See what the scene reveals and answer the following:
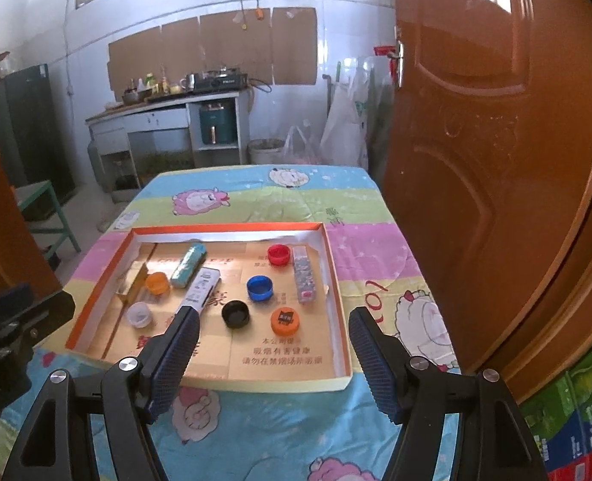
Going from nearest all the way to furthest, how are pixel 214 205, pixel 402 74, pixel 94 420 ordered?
pixel 94 420 < pixel 214 205 < pixel 402 74

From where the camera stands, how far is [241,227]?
1.211 ft

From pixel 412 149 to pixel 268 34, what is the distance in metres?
1.547

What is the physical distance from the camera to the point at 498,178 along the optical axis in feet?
1.368

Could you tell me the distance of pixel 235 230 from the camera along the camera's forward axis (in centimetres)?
37.0

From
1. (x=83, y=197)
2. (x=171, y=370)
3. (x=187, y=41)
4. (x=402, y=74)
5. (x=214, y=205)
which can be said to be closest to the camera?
(x=171, y=370)

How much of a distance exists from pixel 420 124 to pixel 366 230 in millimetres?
549

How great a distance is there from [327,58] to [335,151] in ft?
3.036

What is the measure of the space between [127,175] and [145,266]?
188.9 centimetres

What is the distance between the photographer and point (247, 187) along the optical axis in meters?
0.533

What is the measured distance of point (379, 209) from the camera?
0.475 m

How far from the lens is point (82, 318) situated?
0.224m

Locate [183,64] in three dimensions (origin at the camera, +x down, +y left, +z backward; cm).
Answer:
(-140.6, 86.2, -161.5)

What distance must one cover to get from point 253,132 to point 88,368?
79.95 inches

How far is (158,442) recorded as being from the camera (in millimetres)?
158

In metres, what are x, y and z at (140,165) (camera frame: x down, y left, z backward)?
(-0.570, 1.169, -1.689)

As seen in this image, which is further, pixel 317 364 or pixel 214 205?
pixel 214 205

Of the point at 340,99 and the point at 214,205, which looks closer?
the point at 214,205

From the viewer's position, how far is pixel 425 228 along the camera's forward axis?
76.1cm

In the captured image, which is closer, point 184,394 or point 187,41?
point 184,394

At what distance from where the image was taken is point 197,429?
0.574ft

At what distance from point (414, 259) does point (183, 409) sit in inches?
13.87

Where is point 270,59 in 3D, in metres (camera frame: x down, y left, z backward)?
(-1.372, 0.170, -1.654)
